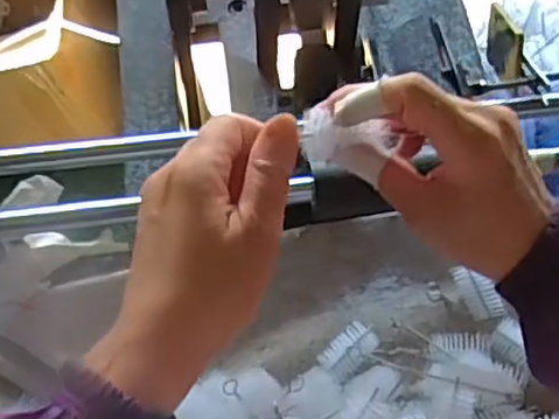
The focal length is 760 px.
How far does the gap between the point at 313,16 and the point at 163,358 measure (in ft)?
1.148

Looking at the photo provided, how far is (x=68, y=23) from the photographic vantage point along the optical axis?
106.9 centimetres

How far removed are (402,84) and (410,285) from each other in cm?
27.8

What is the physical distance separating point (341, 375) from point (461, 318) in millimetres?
100

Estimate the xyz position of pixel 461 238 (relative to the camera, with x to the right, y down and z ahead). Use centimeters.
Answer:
(8.3, 1.3, 34.3)

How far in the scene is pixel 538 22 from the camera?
2.880ft

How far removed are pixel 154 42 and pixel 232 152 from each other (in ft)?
1.191

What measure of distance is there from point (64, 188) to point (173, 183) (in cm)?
25.4

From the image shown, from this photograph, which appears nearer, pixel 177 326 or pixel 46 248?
pixel 177 326

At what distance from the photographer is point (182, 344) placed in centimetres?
30.8

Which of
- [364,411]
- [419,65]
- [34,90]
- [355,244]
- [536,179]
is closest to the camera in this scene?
[536,179]

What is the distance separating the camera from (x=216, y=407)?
18.89 inches

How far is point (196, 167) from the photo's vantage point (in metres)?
0.324

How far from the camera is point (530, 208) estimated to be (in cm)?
33.9

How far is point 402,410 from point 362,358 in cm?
6.4

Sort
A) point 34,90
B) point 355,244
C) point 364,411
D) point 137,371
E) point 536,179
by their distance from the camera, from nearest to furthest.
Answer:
point 137,371
point 536,179
point 364,411
point 355,244
point 34,90

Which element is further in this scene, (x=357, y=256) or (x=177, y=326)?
(x=357, y=256)

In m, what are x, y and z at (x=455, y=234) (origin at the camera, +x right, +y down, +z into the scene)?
(0.080, 0.011, 0.344)

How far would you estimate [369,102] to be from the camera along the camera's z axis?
1.101 ft

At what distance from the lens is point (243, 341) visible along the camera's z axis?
1.851 ft

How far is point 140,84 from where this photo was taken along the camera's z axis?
2.149ft

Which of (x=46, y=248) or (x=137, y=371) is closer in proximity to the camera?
(x=137, y=371)

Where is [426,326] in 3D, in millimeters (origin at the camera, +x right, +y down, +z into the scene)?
(108, 85, 556)
